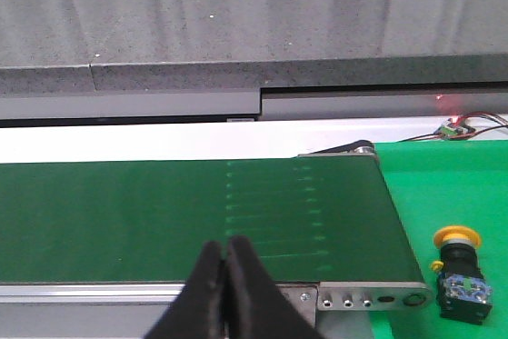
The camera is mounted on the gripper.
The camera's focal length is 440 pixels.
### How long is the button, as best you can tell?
3.2 inches

